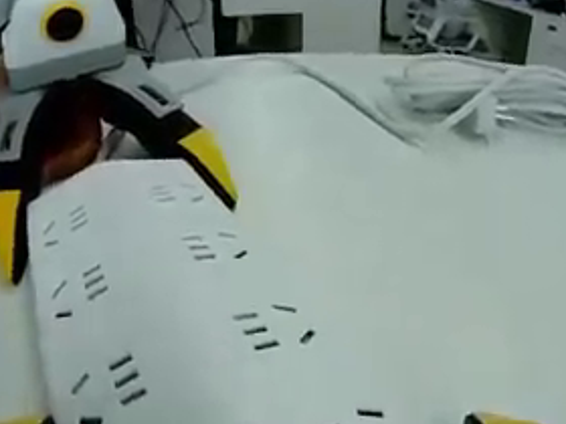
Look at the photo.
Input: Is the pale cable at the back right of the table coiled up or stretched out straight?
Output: Most of it is coiled in a loose bundle, with a length trailing away across the table.
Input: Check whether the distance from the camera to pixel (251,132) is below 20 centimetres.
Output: Nope
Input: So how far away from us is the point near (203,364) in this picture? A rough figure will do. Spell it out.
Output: Eleven centimetres
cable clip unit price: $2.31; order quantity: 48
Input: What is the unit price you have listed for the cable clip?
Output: The cable clip's unit price is $2.31.
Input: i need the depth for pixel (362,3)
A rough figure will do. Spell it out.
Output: One hundred eighty-four centimetres
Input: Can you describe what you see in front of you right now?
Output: I see a pale tabletop with a white sheet or board on it, marked with small groups of short dark strips. A white and black robotic gripper with yellow tips is over the left side, and yellow tips also show at the bottom edge. A bundle of pale cable lies towards the back right, with some blurry equipment beyond the table.
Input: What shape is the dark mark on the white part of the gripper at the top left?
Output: Round, with a lighter centre.
